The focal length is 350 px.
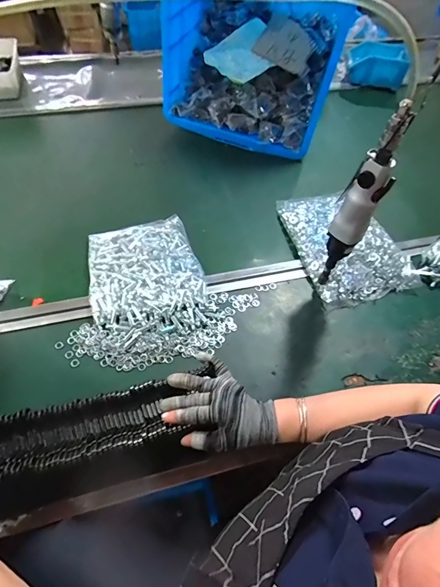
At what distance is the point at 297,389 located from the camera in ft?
1.841

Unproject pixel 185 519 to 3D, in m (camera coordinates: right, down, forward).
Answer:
(-0.050, 0.324, 0.495)

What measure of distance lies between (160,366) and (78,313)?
17.2cm

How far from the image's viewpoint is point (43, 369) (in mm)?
547

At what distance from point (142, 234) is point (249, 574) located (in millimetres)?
554

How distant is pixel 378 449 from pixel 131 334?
39.3cm

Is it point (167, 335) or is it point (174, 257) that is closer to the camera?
point (167, 335)

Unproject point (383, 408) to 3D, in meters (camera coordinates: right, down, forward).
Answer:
(0.217, 0.153, 0.458)

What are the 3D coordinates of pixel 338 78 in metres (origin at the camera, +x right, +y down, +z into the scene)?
(0.383, -0.695, 1.120)

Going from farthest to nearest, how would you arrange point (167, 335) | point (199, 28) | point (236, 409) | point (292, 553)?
point (199, 28)
point (167, 335)
point (236, 409)
point (292, 553)

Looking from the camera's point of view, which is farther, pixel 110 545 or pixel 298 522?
pixel 110 545

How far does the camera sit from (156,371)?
0.557 metres

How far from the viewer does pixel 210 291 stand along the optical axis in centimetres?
63.9

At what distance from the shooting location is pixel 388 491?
25.8 centimetres

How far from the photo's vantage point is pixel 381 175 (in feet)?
1.486

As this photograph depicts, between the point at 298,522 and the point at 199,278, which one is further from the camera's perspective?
the point at 199,278

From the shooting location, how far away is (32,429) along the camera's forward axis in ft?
1.499

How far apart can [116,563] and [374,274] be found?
613 millimetres

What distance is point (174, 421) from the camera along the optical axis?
1.511 feet

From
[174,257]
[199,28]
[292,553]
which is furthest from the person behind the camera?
[199,28]

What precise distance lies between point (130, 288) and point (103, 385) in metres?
0.167

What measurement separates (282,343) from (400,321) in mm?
233

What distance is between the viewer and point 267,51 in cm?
81.5
